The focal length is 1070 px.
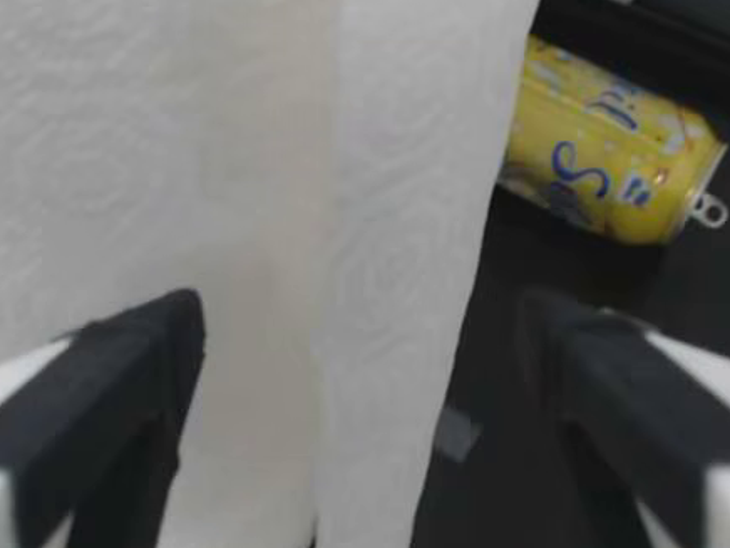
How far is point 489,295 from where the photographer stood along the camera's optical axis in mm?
470

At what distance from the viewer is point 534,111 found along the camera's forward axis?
1.575 feet

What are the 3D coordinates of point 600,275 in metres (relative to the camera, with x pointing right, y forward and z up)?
(0.107, 0.487, -0.001)

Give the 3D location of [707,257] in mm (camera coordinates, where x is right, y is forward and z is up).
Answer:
(161, 505, 8)

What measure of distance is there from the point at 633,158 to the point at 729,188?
0.344ft

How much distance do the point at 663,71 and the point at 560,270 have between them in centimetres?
19.0

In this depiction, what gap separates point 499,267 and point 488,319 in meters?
0.034

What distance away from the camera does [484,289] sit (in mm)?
473

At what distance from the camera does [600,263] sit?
0.492 metres

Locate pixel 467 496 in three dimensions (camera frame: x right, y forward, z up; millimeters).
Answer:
(38, 392, -82)

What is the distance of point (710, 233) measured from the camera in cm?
51.7

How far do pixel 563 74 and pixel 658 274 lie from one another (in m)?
0.101

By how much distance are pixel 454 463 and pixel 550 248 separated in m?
0.136

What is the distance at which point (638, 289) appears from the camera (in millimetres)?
483

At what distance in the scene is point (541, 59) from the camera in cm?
49.5

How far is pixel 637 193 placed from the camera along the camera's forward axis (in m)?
0.465

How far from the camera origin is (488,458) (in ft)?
1.330
